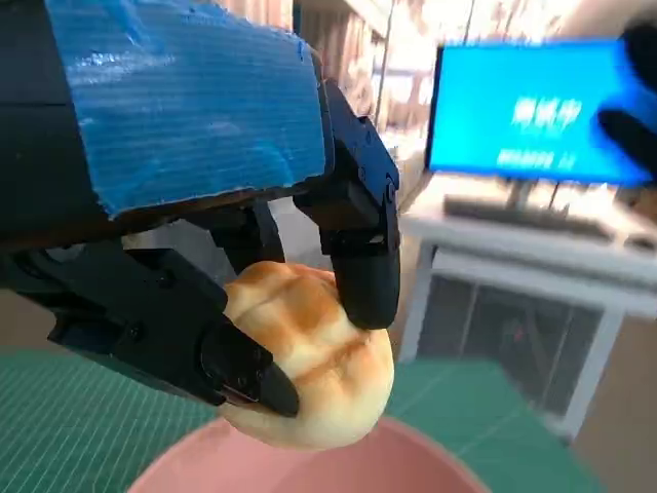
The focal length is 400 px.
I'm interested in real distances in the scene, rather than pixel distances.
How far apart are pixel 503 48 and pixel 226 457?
111.2 cm

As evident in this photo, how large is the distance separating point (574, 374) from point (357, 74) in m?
3.001

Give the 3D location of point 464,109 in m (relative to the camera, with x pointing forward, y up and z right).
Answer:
(1.070, 0.373, 0.367)

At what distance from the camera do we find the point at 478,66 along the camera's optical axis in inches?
40.78

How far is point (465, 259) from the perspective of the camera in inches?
39.98

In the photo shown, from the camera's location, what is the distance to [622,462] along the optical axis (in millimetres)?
1382

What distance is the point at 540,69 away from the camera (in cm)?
98.5

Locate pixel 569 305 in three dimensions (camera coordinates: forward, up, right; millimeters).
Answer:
(1201, -170, 728)

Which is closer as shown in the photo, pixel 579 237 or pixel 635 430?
pixel 579 237

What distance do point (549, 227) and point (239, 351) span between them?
1.087 m

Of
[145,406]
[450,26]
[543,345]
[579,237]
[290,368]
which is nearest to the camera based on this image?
[290,368]

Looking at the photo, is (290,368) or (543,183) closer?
(290,368)

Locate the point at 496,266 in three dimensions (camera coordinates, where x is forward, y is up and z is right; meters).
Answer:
(0.994, -0.043, 0.419)

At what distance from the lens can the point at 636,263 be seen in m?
0.857

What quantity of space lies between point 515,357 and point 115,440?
1.296 meters

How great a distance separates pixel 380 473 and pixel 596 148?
1.033m

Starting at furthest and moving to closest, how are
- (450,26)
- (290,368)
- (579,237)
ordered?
(450,26) > (579,237) > (290,368)

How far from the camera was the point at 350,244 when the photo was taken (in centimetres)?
13.8

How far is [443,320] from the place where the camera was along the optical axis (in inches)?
53.66

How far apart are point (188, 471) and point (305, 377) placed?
142 mm

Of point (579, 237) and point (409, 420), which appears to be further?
point (579, 237)

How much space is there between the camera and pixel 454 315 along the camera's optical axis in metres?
1.353

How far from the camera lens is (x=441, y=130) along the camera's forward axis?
1.105m
